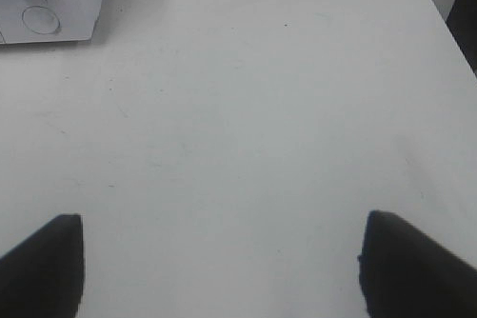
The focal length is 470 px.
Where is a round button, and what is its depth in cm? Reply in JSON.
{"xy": [39, 20], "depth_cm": 49.1}
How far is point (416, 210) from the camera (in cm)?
39.6
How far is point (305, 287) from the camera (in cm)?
35.6
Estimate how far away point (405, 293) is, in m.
0.098
